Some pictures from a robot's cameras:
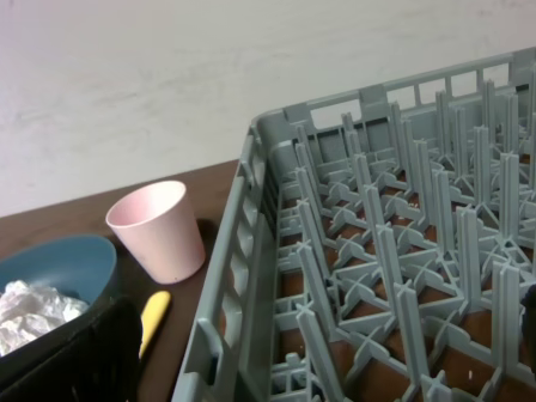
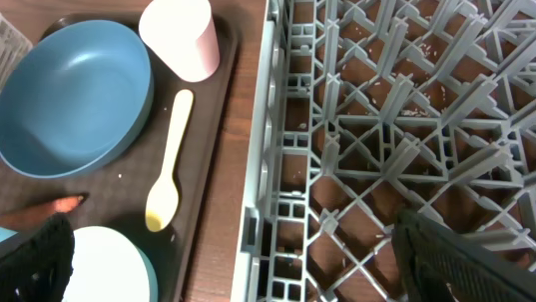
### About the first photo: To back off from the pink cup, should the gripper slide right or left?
Right

